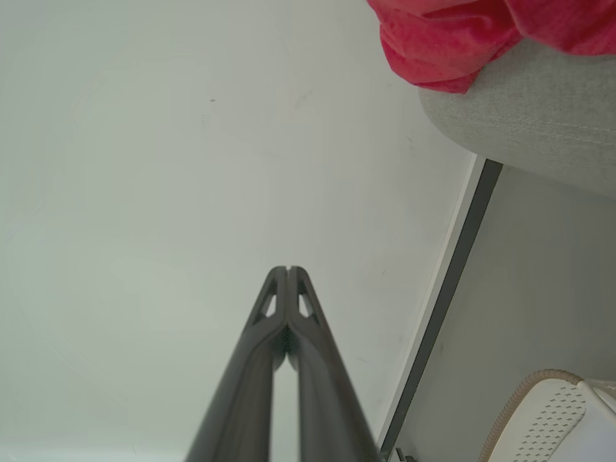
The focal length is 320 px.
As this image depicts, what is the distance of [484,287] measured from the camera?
0.707m

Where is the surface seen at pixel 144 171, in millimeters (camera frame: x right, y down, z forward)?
(-318, -116, 598)

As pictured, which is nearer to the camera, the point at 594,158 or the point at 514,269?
the point at 594,158

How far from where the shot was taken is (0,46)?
0.493 meters

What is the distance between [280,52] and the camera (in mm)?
554

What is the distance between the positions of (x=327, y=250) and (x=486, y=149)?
1.408 feet

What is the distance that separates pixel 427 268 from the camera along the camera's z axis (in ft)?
2.475

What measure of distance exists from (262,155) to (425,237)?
0.401m

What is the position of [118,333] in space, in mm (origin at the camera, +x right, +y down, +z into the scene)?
(-471, 254, 728)

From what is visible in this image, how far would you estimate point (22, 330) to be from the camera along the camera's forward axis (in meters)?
0.691

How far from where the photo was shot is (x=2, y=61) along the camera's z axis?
502 mm

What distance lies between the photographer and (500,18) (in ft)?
0.595

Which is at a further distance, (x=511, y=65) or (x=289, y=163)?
(x=289, y=163)

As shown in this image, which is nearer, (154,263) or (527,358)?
(527,358)

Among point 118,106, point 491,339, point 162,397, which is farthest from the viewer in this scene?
point 162,397

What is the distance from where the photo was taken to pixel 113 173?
23.34 inches

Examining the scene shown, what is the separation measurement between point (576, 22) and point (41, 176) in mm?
770

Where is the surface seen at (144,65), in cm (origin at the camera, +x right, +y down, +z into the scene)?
(-28.0, -28.1, 53.4)

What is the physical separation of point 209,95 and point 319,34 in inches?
8.45

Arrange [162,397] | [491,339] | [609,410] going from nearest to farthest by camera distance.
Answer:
[609,410] < [491,339] < [162,397]

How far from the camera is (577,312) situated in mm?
496

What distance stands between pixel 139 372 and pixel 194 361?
0.153 meters

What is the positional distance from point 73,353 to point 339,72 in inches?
35.14
